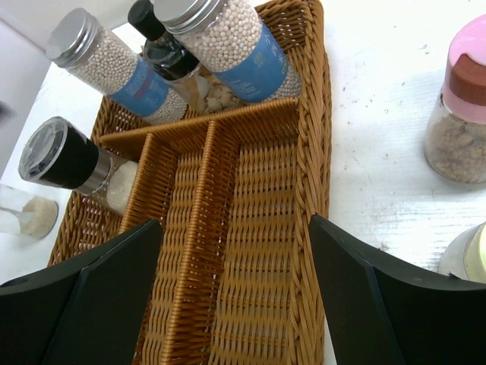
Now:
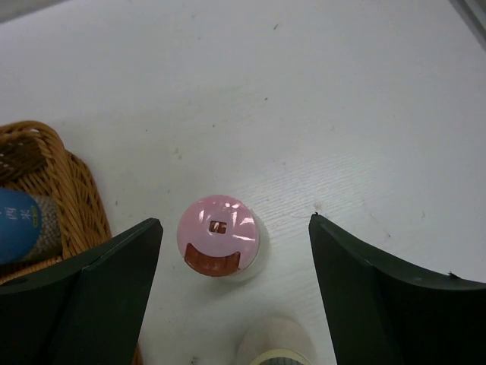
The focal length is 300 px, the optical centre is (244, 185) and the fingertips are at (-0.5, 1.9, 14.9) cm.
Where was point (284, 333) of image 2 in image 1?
out of view
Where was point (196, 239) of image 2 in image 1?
[471, 49]
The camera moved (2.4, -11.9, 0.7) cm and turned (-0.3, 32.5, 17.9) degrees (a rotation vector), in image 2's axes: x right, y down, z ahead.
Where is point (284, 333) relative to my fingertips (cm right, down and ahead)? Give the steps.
In image 1: out of view, so can't triangulate
Depth: about 22.5 cm
Right of the camera = (x - centre x) * depth / focal length = (284 - 244) * 22.5 / 300 = 3.0 cm
Down from the camera = (y - centre y) * depth / focal length = (333 - 185) * 22.5 / 300 = 11.1 cm
From the fingertips = (right, down, depth) - fingertips = (3.0, 11.1, 22.5) - (-0.5, 1.9, 14.9) = (3.5, 9.2, 7.6) cm
Between the fingers? no
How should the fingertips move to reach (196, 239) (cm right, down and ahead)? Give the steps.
In image 1: (471, 49)
Lens distortion: small
Without the rotation = (471, 49) rotated by (0.3, -32.5, -17.9) degrees = (230, 42)
Shift in y = 42 - 239 = -197 px
Pixels from centre = 42 - 185 = -143 px
Depth = (focal length * move down - pixels from centre * move ahead) / shift = (300 * (-11.9) - (-143) * 0.7) / (-197) = (-3570 - (-100.1)) / (-197) = -3469.9 / (-197) = 17.6 cm
Right of the camera = (x - centre x) * depth / focal length = (196 - 244) * 17.6 / 300 = -2.8 cm
Down from the camera = (y - centre y) * depth / focal length = (239 - 185) * 17.6 / 300 = 3.2 cm
From the fingertips = (right, down, depth) - fingertips = (-2.8, 3.2, 17.6) - (-0.5, 1.9, 14.9) = (-2.3, 1.3, 2.7) cm
Between the fingers? no
